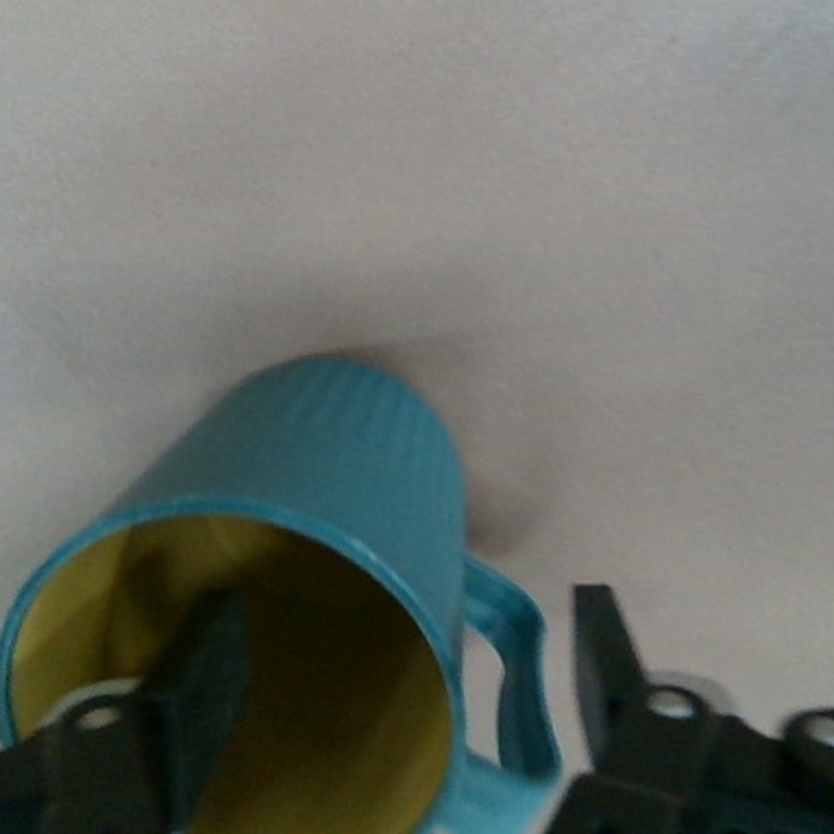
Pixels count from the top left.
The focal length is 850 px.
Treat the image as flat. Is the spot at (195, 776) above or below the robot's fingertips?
below
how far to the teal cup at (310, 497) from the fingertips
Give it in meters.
0.039
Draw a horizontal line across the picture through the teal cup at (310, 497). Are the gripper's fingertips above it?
no
